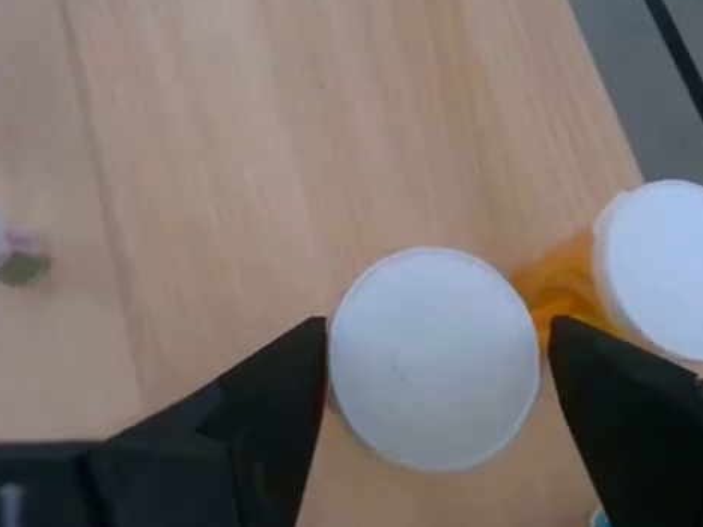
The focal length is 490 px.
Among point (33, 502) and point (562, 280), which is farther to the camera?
point (562, 280)

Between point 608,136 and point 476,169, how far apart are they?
0.060 metres

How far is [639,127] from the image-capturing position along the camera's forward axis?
1267 millimetres

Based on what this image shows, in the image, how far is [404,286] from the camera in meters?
0.097

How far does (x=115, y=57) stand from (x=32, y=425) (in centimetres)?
20.9

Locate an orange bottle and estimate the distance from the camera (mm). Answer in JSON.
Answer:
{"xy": [434, 359], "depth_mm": 93}

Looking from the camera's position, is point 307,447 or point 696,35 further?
point 696,35

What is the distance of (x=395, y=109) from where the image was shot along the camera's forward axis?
0.184 metres

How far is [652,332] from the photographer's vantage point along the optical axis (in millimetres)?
101

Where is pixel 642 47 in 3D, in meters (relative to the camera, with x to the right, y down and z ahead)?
(0.835, -0.623, 1.336)

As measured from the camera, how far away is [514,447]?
0.519 feet

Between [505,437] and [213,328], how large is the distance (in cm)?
9.9

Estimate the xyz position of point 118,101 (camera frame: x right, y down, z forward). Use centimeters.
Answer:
(-7.8, -5.4, 17.3)

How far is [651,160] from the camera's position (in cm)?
124.6

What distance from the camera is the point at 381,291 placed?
0.318 ft

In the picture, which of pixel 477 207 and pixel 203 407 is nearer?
pixel 203 407

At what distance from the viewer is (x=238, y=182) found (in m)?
0.170
